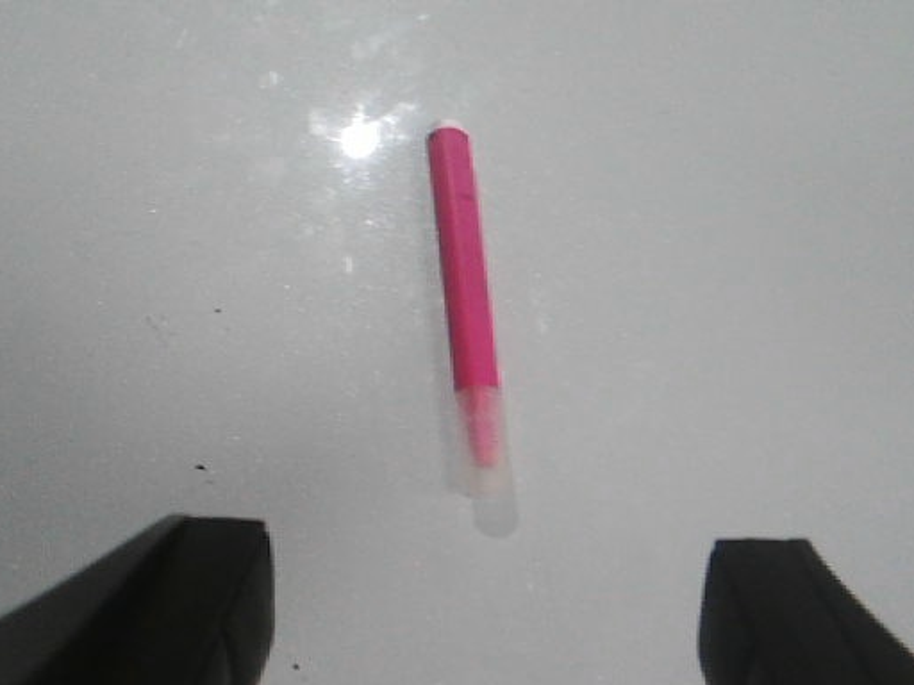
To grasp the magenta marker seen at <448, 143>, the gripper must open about 15 millimeters.
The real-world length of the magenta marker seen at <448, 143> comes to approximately 130 millimeters.
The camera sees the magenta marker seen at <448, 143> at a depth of 306 millimeters.
